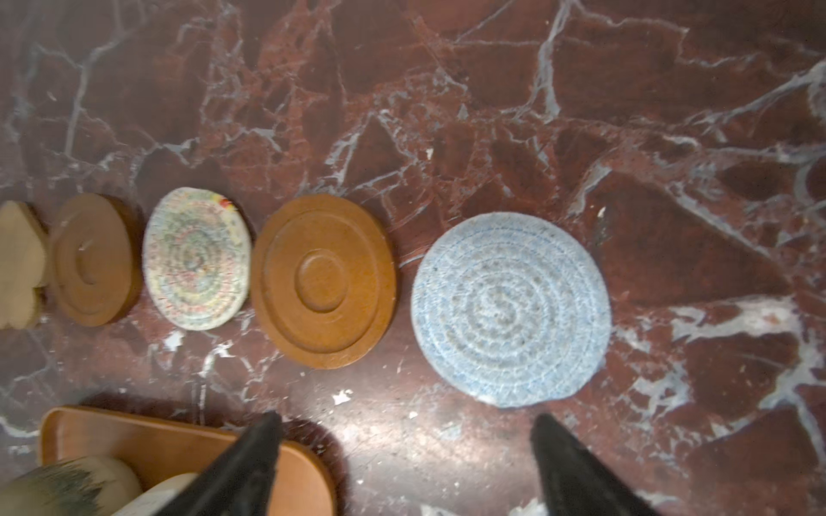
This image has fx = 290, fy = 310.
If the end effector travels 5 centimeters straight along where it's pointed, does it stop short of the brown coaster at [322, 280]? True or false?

true

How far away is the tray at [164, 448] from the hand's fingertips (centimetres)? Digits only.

27.0

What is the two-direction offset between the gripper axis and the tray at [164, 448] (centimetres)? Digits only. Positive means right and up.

(-19.9, -15.7)

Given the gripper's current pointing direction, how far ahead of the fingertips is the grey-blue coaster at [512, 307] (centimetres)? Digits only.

7.5

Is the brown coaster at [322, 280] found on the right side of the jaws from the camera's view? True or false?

false

